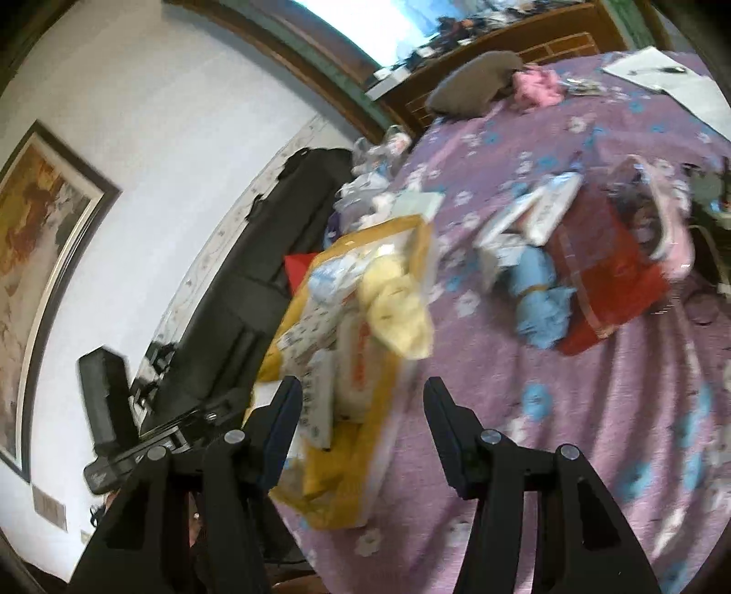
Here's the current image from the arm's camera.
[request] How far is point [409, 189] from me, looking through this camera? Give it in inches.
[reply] About 15.1 in
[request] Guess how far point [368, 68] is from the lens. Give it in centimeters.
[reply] About 105.9 cm
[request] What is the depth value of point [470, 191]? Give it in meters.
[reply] About 0.314 m
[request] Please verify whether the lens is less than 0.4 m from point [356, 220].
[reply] No
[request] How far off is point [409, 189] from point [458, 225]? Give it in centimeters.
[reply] About 13.7 cm
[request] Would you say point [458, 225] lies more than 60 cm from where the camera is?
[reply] No
